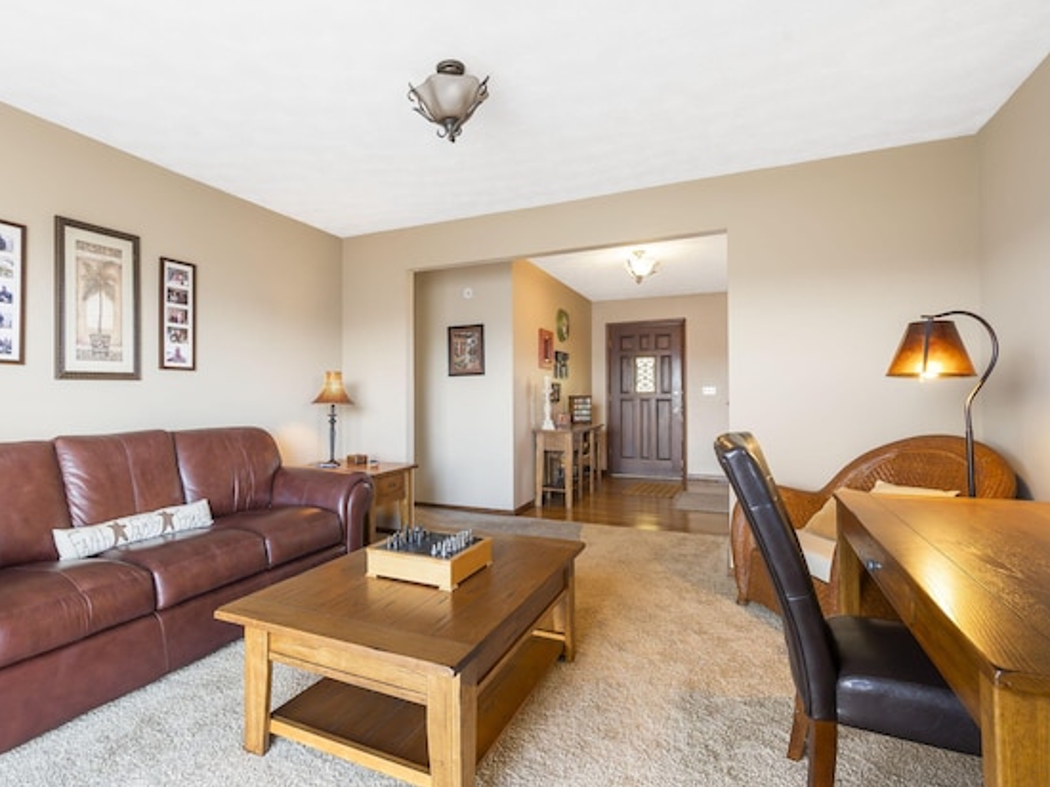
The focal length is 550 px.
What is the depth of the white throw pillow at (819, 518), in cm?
256.8
